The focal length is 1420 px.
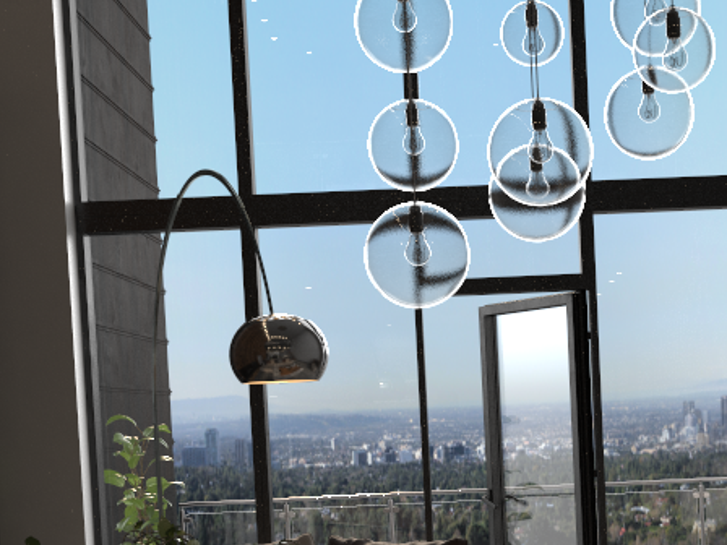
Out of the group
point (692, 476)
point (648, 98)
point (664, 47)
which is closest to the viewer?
point (664, 47)

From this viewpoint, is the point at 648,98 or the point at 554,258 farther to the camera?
the point at 554,258

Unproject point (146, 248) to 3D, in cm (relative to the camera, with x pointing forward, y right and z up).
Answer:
(750, -109, 10)

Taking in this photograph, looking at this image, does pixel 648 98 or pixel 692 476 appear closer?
pixel 648 98

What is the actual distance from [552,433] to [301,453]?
1331 mm

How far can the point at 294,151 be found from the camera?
750cm

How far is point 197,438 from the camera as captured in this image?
739 cm

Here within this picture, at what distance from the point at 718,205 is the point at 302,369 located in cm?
337

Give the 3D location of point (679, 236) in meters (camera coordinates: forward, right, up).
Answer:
(7.30, 1.63, 0.19)

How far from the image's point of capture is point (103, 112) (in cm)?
759

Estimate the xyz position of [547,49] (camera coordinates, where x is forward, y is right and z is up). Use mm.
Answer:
(3822, 488, 580)

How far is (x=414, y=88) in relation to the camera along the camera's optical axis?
24.2 feet

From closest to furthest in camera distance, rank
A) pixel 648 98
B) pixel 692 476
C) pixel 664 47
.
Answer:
pixel 664 47 < pixel 648 98 < pixel 692 476

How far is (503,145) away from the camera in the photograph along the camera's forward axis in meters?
3.20

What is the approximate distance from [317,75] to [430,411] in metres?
17.5

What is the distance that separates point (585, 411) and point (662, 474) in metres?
0.52

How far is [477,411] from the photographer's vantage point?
2445 centimetres

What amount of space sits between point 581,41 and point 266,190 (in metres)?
1.77

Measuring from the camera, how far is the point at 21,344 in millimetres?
7227

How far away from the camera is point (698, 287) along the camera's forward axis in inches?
286

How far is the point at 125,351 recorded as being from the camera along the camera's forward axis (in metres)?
7.46

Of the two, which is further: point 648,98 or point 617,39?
point 617,39

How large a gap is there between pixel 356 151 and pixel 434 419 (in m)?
17.4
